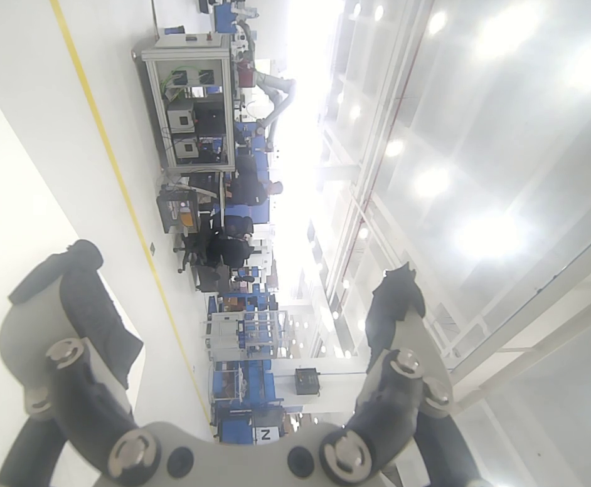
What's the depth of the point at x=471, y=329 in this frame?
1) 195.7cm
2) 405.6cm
2)
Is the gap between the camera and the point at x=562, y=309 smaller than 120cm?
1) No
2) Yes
1)
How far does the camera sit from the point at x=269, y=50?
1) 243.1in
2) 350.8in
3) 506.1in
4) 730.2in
1)
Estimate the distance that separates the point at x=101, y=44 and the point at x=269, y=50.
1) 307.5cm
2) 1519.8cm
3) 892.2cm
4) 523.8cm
4)
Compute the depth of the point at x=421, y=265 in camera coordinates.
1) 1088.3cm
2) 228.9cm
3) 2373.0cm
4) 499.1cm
4)
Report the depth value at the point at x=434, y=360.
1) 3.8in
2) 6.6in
1)
